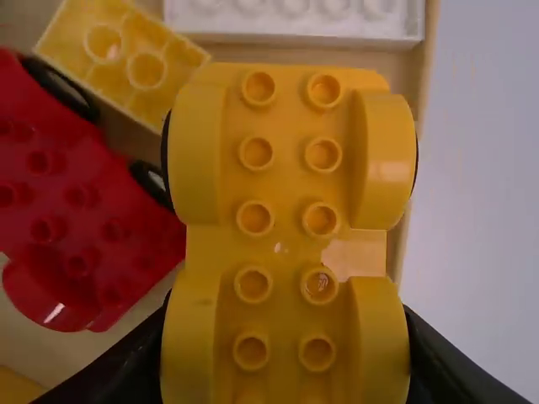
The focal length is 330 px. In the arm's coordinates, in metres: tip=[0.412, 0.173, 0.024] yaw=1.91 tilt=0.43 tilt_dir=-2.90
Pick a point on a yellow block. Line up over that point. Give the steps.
Yellow block: at (127, 59)
Going straight down, the gripper lands at: (278, 324)
Error right in the picture ≈ -0.049 m
Error up in the picture ≈ 0.083 m
Picture right, in the arm's axes = (cos(yaw), sin(yaw)) = (cos(1.91), sin(1.91)) = (-0.333, 0.943)
Picture up, in the arm's axes = (-sin(yaw), cos(yaw)) = (-0.943, -0.333)
Move = error right · picture right + error up · picture up = -0.049 · (-0.333, 0.943) + 0.083 · (-0.943, -0.333) = (-0.062, -0.074) m
Goal = tip + move = (0.412, 0.173) + (-0.062, -0.074) = (0.350, 0.099) m
Length of the move = √((-0.062)² + (-0.074)²) = 0.097 m
Already lined up (within 0.02 m)? 0.097 ≥ 0.02, so no
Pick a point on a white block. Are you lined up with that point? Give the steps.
White block: at (295, 20)
Going straight down, the gripper lands at: (278, 324)
Error right in the picture ≈ 0.008 m
Error up in the picture ≈ 0.103 m
Picture right, in the arm's axes = (cos(yaw), sin(yaw)) = (cos(1.91), sin(1.91)) = (-0.333, 0.943)
Picture up, in the arm's axes = (-sin(yaw), cos(yaw)) = (-0.943, -0.333)
Move = error right · picture right + error up · picture up = 0.008 · (-0.333, 0.943) + 0.103 · (-0.943, -0.333) = (-0.100, -0.027) m
Goal = tip + move = (0.412, 0.173) + (-0.100, -0.027) = (0.312, 0.146) m
Length of the move = √((-0.100)² + (-0.027)²) = 0.104 m
Lined up (within 0.02 m)? 0.104 ≥ 0.02, so no
